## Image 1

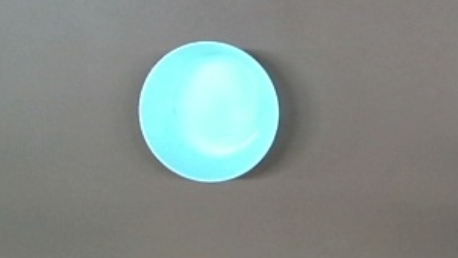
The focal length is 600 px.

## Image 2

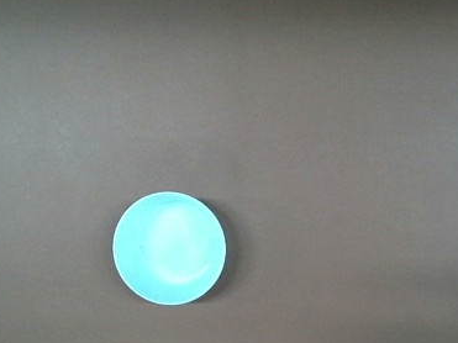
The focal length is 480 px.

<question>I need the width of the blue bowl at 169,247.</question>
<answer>It's about 12.3 cm across.</answer>
